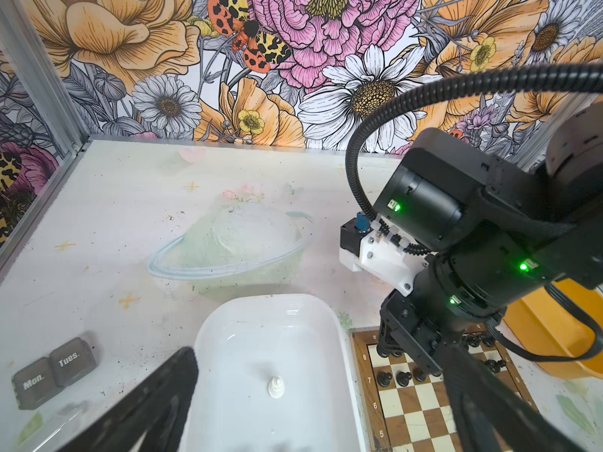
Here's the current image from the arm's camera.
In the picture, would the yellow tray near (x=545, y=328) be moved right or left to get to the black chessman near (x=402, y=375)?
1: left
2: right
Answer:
1
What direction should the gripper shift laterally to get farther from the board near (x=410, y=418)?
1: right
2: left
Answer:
2
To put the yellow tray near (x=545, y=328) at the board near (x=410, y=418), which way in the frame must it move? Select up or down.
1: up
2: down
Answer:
2
